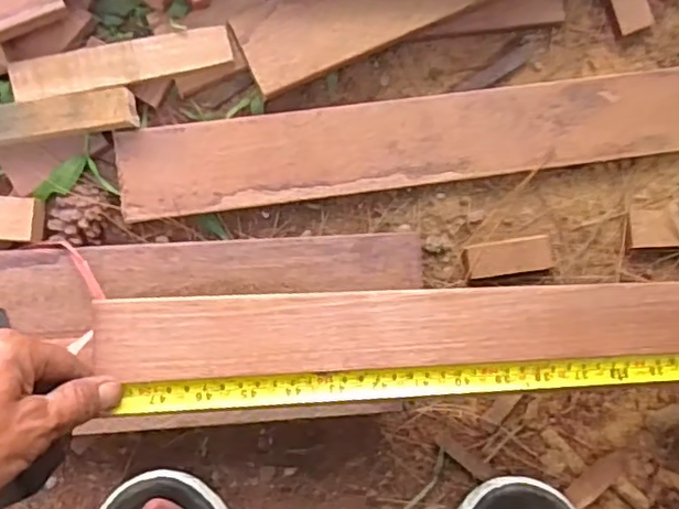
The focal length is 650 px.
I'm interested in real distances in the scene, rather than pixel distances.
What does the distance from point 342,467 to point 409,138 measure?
247 mm

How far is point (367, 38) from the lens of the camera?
468mm

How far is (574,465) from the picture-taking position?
0.484 metres

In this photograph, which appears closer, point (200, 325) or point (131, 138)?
point (200, 325)

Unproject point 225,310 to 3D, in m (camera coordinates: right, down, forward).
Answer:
(-0.066, 0.032, 0.375)

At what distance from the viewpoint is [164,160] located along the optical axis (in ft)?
1.531

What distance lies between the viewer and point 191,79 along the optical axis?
47.1 centimetres

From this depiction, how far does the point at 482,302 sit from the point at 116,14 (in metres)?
0.336

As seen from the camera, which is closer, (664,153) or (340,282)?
(340,282)

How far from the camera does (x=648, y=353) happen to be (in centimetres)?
41.7

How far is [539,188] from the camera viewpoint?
0.508m

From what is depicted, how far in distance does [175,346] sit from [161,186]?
0.145m

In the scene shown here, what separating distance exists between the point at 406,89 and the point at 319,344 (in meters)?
0.220

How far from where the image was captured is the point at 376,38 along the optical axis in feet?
1.536

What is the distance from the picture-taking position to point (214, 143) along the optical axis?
469mm

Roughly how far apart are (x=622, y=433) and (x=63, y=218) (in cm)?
43.3

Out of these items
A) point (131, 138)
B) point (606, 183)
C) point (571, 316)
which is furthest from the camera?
point (606, 183)

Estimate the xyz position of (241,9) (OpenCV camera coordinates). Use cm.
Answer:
(-7.2, -18.0, 47.7)

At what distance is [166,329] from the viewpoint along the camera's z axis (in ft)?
1.211

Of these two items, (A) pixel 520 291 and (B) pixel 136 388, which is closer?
(B) pixel 136 388

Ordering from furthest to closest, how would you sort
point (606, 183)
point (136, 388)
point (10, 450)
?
point (606, 183) → point (136, 388) → point (10, 450)

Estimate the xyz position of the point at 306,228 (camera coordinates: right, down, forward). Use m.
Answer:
(-0.024, -0.019, 0.488)

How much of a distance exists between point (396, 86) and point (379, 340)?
20.9 centimetres
